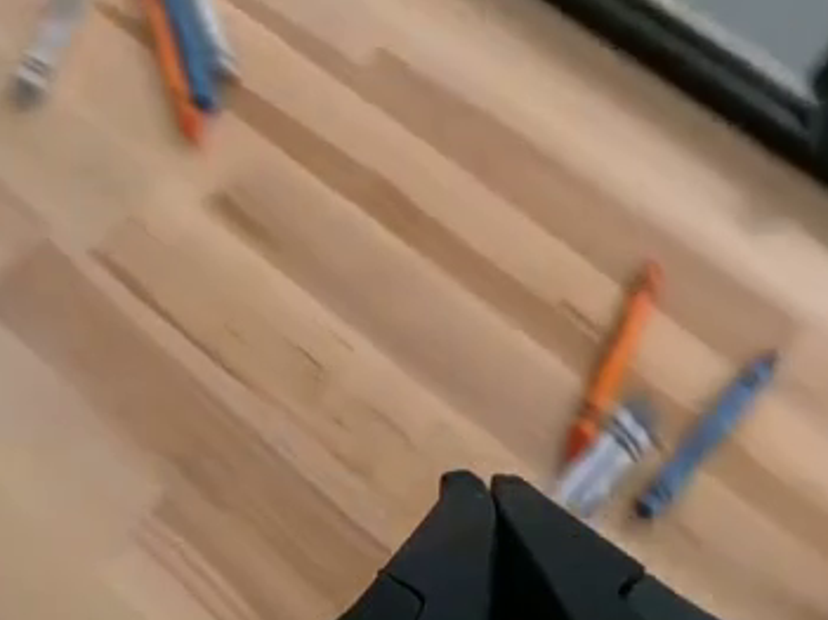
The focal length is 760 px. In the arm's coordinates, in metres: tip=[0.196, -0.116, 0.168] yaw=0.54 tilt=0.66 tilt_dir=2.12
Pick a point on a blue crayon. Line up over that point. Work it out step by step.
Blue crayon: at (708, 425)
Where the gripper would land: (456, 575)
Offset right in the picture ≈ 0.102 m
Offset up in the picture ≈ 0.059 m
Picture right, in the arm's axes = (cos(yaw), sin(yaw)) = (cos(0.54), sin(0.54)) = (0.858, 0.514)
Picture up, in the arm's axes = (-sin(yaw), cos(yaw)) = (-0.514, 0.858)
Move = offset right × picture right + offset up × picture up = 0.102 × (0.858, 0.514) + 0.059 × (-0.514, 0.858) = (0.057, 0.103) m
Target = tip + move = (0.196, -0.116) + (0.057, 0.103) = (0.253, -0.013) m
Distance to move = √(0.057² + 0.103²) = 0.118 m
Lined up already (within 0.02 m)? 0.118 ≥ 0.02, so no
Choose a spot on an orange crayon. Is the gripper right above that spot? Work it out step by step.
Orange crayon: at (614, 366)
Where the gripper would land: (456, 575)
Offset right in the picture ≈ 0.064 m
Offset up in the picture ≈ 0.082 m
Picture right, in the arm's axes = (cos(yaw), sin(yaw)) = (cos(0.54), sin(0.54)) = (0.858, 0.514)
Picture up, in the arm's axes = (-sin(yaw), cos(yaw)) = (-0.514, 0.858)
Move = offset right × picture right + offset up × picture up = 0.064 × (0.858, 0.514) + 0.082 × (-0.514, 0.858) = (0.013, 0.103) m
Target = tip + move = (0.196, -0.116) + (0.013, 0.103) = (0.209, -0.013) m
Distance to move = √(0.013² + 0.103²) = 0.104 m
Lined up (within 0.02 m)? 0.104 ≥ 0.02, so no
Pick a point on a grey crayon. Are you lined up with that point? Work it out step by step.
Grey crayon: at (602, 453)
Where the gripper would land: (456, 575)
Offset right in the picture ≈ 0.059 m
Offset up in the picture ≈ 0.048 m
Picture right, in the arm's axes = (cos(yaw), sin(yaw)) = (cos(0.54), sin(0.54)) = (0.858, 0.514)
Picture up, in the arm's axes = (-sin(yaw), cos(yaw)) = (-0.514, 0.858)
Move = offset right × picture right + offset up × picture up = 0.059 × (0.858, 0.514) + 0.048 × (-0.514, 0.858) = (0.026, 0.072) m
Target = tip + move = (0.196, -0.116) + (0.026, 0.072) = (0.222, -0.044) m
Distance to move = √(0.026² + 0.072²) = 0.077 m
Lined up (within 0.02 m)? 0.077 ≥ 0.02, so no
